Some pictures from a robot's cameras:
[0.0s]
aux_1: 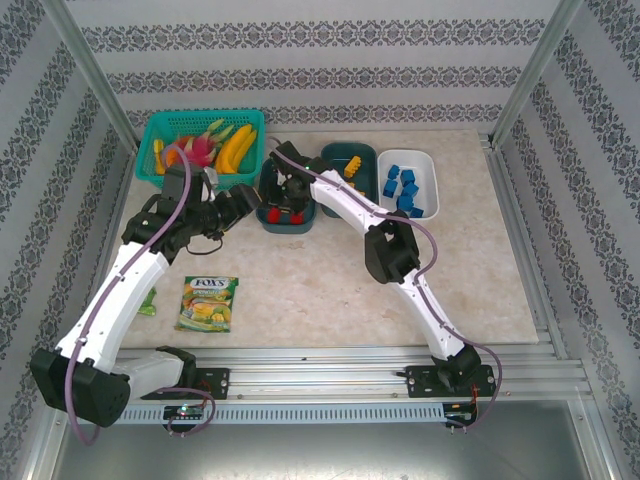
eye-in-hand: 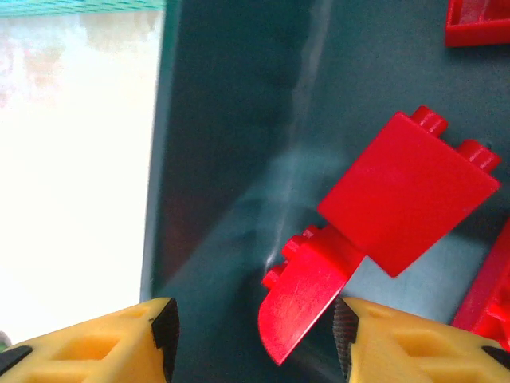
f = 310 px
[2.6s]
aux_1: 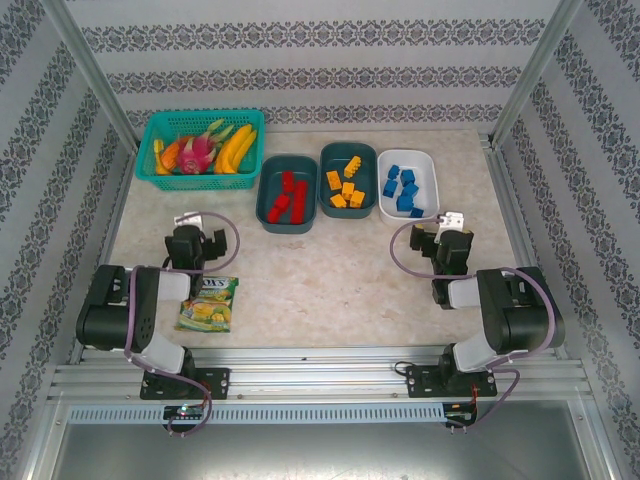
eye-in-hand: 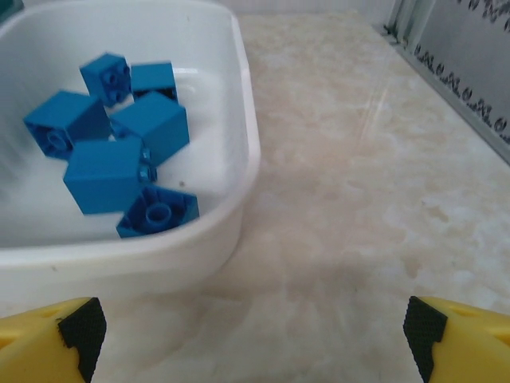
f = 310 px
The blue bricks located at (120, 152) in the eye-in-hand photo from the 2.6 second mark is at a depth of 17.9 centimetres.
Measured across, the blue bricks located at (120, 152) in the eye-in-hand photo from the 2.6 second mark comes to 4.0 centimetres.
